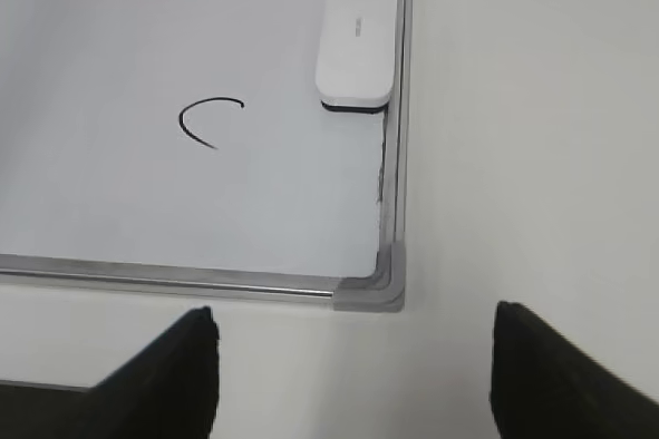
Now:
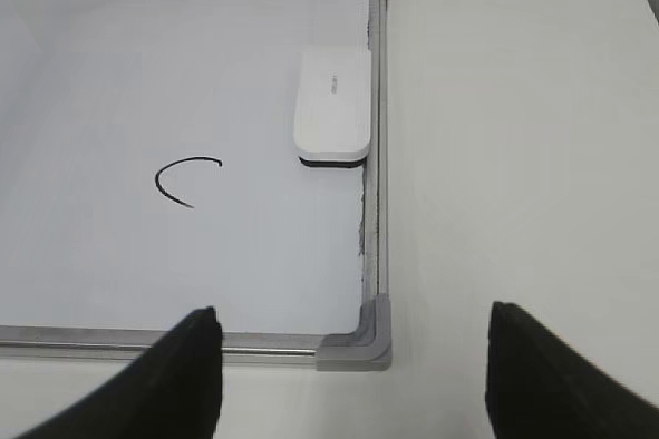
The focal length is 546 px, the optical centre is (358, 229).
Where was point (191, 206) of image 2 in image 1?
[213, 147]
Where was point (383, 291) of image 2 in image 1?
[399, 238]
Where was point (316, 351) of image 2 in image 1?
[333, 293]
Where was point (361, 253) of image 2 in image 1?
[379, 200]
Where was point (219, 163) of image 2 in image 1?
[241, 104]
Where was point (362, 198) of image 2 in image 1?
[382, 145]
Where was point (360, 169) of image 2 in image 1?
[381, 115]
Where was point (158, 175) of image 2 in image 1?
[182, 114]
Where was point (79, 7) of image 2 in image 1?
out of view
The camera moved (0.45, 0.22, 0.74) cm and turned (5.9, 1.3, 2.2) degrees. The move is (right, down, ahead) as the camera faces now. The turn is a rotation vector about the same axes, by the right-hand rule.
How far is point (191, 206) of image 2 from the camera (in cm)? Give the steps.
In image 1: (213, 147)
Lens distortion: small
Without the rotation = (213, 147) rotated by (-5.9, -1.3, -2.2) degrees = (199, 209)
Parallax in x = 199 - 191 = 8 px, too small to triangulate
Estimated depth ~ 42.2 cm
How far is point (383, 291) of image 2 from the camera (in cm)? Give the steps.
In image 1: (399, 238)
Lens distortion: small
Without the rotation = (399, 238) rotated by (-5.9, -1.3, -2.2) degrees = (388, 293)
Parallax in x = 388 - 383 = 5 px, too small to triangulate
Estimated depth ~ 37.2 cm
